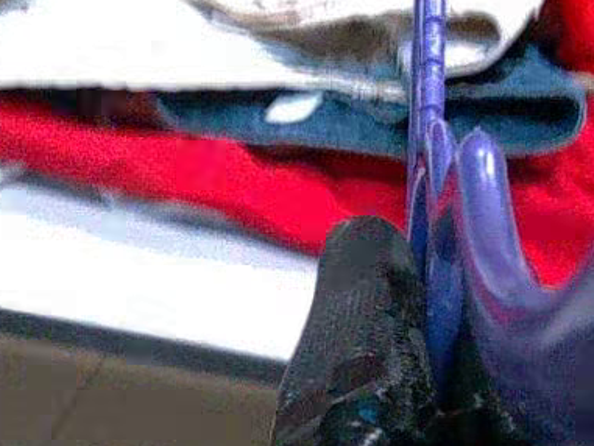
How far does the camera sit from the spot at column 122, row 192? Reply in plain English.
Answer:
The spot at column 122, row 192 lies at roughly 27 cm from the camera.
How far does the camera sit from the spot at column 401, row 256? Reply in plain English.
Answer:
The spot at column 401, row 256 lies at roughly 7 cm from the camera.
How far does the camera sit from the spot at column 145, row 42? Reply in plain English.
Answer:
The spot at column 145, row 42 lies at roughly 28 cm from the camera.
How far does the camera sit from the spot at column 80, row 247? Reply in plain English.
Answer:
The spot at column 80, row 247 lies at roughly 25 cm from the camera.
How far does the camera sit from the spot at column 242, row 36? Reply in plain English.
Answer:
The spot at column 242, row 36 lies at roughly 30 cm from the camera.
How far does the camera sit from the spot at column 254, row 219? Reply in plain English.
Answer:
The spot at column 254, row 219 lies at roughly 24 cm from the camera.
